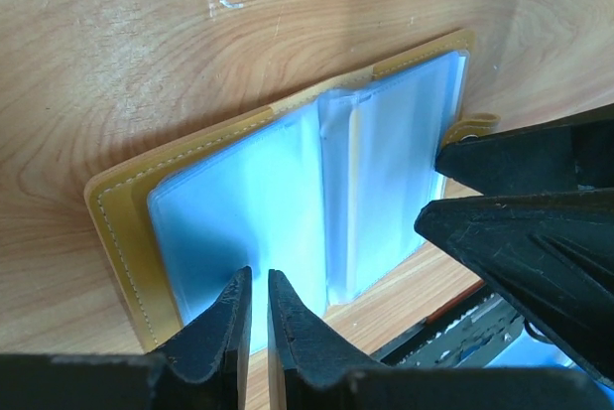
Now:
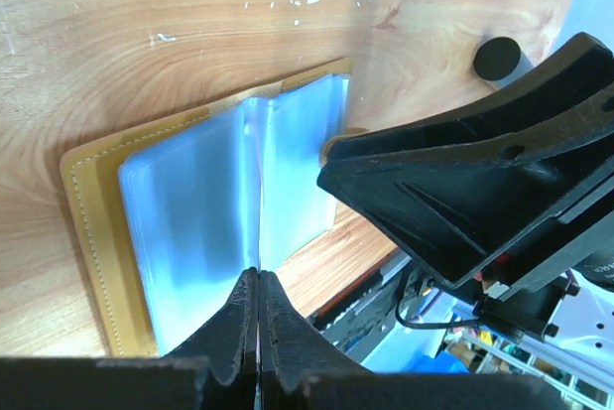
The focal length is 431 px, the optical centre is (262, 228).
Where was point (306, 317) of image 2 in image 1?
[410, 326]
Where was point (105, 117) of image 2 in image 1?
[157, 111]
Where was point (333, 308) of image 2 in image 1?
[444, 315]
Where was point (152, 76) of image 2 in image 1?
[215, 55]
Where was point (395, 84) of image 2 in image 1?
[543, 46]
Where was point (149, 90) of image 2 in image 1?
[212, 73]
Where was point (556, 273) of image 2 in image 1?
out of view
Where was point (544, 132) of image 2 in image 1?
out of view
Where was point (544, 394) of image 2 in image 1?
on the gripper
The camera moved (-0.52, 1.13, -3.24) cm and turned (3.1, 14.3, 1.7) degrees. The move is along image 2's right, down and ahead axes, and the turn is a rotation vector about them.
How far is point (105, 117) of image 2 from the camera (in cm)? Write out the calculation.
Match in image 1: (157, 111)
Lens distortion: small
Without the rotation = (157, 111) rotated by (-3.1, -14.3, -1.7) degrees = (32, 131)
Parallax in x = 32 − 105 = -73 px
Pixels from centre = 32 − 262 = -230 px
Depth = (focal length × move right − pixels from centre × move ahead) ÷ parallax = (431 × (-0.52) − (-230) × (-3.24)) ÷ (-73) = (-224.12 − 745.2) ÷ (-73) = -969.32 ÷ (-73) = 13.3 cm
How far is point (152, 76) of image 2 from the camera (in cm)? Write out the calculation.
Match in image 1: (215, 55)
Lens distortion: small
Without the rotation = (215, 55) rotated by (-3.1, -14.3, -1.7) degrees = (98, 75)
Parallax in x = 98 − 152 = -54 px
Pixels from centre = 98 − 262 = -164 px
Depth = (focal length × move right − pixels from centre × move ahead) ÷ parallax = (431 × (-0.52) − (-164) × (-3.24)) ÷ (-54) = (-224.12 − 531.36) ÷ (-54) = -755.48 ÷ (-54) = 14.0 cm
